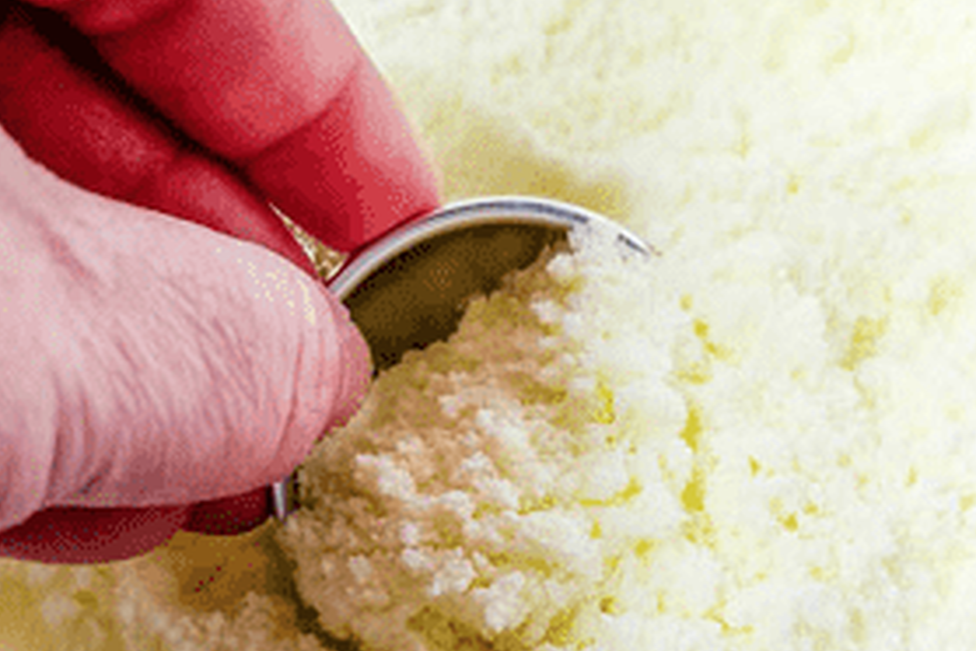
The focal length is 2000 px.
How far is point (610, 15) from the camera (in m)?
0.15
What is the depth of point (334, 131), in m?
0.14
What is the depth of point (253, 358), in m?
0.12
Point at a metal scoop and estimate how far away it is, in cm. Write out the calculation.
Pixel: (446, 274)
Edge pixels: (271, 491), (561, 201)
Apparent size = sqrt((561 - 271)^2 + (491 - 201)^2) = 410 px
Physical size: about 3.1 cm
Distance from the camera = focal length * physical size / apparent size = 2000 * 3.1 / 410 = 15.1 cm
